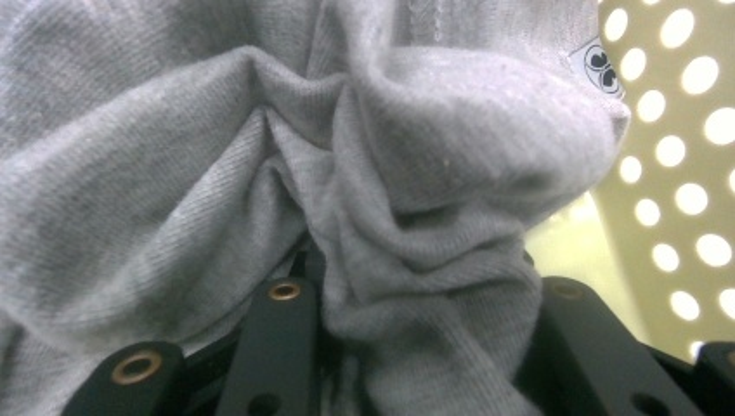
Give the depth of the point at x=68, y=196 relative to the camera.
6.8 cm

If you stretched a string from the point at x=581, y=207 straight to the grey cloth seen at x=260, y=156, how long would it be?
12.2 cm

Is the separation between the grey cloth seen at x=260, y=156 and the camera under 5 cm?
nope

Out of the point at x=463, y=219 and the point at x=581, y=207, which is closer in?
the point at x=463, y=219

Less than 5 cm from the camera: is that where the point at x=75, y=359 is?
nope

